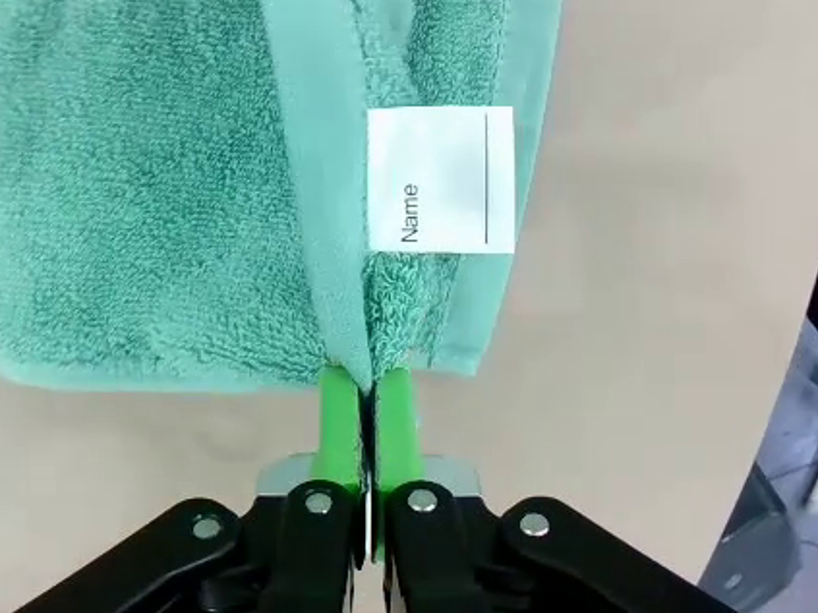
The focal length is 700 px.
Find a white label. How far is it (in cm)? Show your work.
Location: (441, 180)
Endpoints: (368, 180), (515, 180)
Span in pixels = 515 − 368 = 147 px
Real span ≈ 3.0 cm
Distance = focal length × real span ÷ span in pixels = 700 × 3.0 ÷ 147 = 14.3 cm
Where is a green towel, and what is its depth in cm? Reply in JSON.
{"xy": [144, 115], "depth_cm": 17.8}
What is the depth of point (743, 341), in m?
0.24
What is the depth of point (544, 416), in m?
0.24
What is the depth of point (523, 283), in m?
0.22
